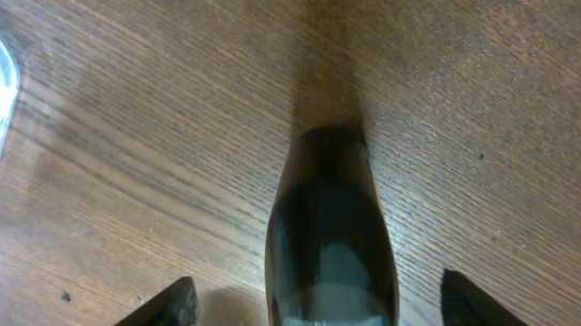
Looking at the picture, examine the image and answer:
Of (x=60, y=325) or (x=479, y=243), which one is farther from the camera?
(x=60, y=325)

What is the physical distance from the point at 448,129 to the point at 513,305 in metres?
0.104

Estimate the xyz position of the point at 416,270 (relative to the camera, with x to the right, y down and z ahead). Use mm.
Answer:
(62, 53, 165)

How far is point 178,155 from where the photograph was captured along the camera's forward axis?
0.153 metres

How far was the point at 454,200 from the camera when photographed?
148mm

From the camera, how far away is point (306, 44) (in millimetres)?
129

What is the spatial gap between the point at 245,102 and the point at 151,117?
0.041m

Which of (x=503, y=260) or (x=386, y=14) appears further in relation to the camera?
(x=503, y=260)

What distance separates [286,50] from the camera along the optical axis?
131mm

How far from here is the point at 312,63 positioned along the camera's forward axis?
5.18 inches

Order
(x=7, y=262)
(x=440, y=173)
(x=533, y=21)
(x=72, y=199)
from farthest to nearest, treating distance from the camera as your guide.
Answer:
1. (x=7, y=262)
2. (x=72, y=199)
3. (x=440, y=173)
4. (x=533, y=21)

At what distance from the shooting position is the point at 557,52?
0.122 meters

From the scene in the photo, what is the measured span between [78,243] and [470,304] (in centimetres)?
18.1

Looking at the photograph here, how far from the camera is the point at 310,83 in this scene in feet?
0.441

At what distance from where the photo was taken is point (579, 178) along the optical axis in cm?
13.9

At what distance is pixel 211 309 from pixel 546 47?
19.5 cm

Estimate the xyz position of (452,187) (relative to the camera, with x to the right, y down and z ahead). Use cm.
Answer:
(7.0, 1.1, 14.6)

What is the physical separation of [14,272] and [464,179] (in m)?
0.234

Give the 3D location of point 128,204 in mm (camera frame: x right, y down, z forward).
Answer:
(-77, 20, 165)

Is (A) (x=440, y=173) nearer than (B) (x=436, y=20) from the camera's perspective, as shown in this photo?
No

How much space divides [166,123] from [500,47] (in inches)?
5.25

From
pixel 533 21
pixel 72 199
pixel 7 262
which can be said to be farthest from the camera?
pixel 7 262

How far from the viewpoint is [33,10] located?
13.4cm
